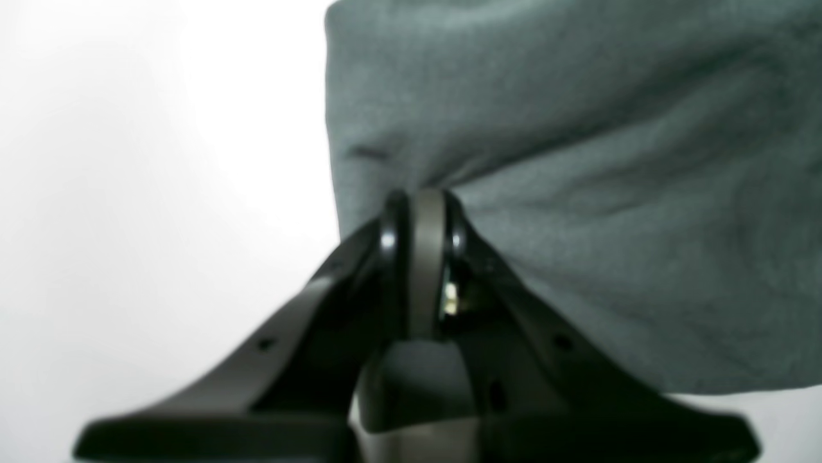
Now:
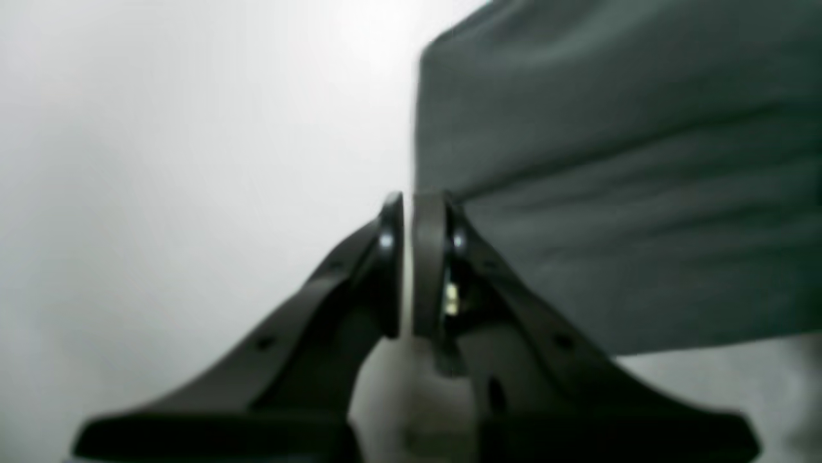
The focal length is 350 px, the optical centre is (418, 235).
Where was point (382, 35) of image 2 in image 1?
out of view
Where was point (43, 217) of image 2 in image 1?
out of view
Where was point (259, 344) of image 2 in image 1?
on the gripper
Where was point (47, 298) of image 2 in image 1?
out of view
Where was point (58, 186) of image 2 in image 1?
out of view
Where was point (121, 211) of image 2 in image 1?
out of view
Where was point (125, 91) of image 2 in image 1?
out of view
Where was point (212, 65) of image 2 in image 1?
out of view
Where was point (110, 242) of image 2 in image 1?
out of view
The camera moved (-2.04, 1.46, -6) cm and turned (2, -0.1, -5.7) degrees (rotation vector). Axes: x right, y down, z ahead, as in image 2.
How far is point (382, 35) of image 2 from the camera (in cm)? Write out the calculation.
In image 1: out of view, so can't triangulate
Estimated depth ≈ 13.7 cm
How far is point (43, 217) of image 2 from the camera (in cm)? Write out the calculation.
In image 1: out of view, so can't triangulate
Estimated depth ≈ 16.5 cm
